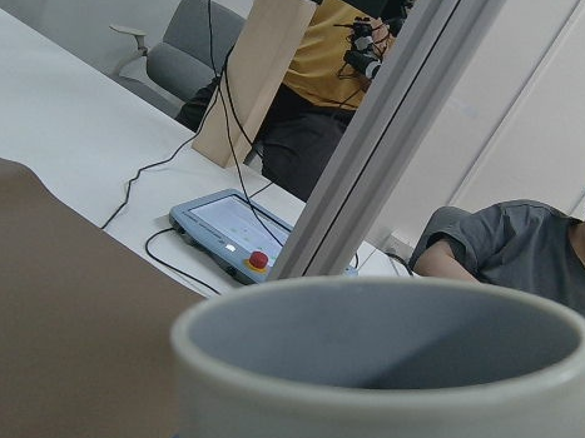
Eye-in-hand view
Of pixel (368, 265) and pixel (580, 66), which sits deeper in the scene?
Answer:
Pixel (580, 66), I'd say.
the depth at pixel (564, 98)? Round it.
Answer:
Approximately 86in.
Tell me which of pixel (216, 367) and pixel (163, 154) sits nearer to the lens.
Answer:
Pixel (216, 367) is nearer.
how far is it pixel (368, 265) to pixel (163, 154)
Round it.
Answer:
approx 19in
